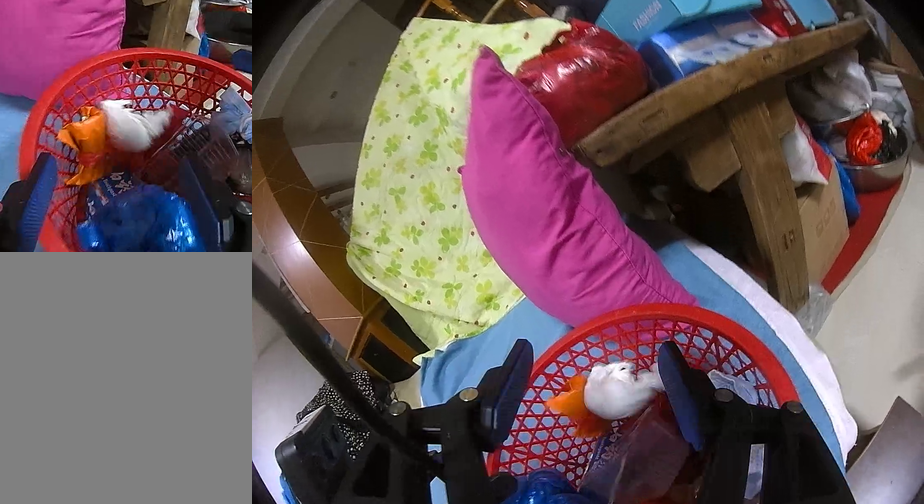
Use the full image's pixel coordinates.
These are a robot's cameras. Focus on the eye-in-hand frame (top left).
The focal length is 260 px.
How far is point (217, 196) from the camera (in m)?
0.08
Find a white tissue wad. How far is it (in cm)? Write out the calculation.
Pixel: (134, 126)
Edges: (127, 151), (135, 111)
Apparent size = sqrt((135 - 127)^2 + (151 - 111)^2) = 41 px
Physical size ≈ 3.7 cm
Depth = focal length * physical size / apparent size = 260 * 3.7 / 41 = 23.5 cm
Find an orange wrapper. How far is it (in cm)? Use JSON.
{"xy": [86, 143], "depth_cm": 21.4}
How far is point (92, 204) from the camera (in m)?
0.21
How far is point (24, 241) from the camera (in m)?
0.07
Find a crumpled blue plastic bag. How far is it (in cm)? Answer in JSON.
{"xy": [143, 236], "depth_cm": 11.4}
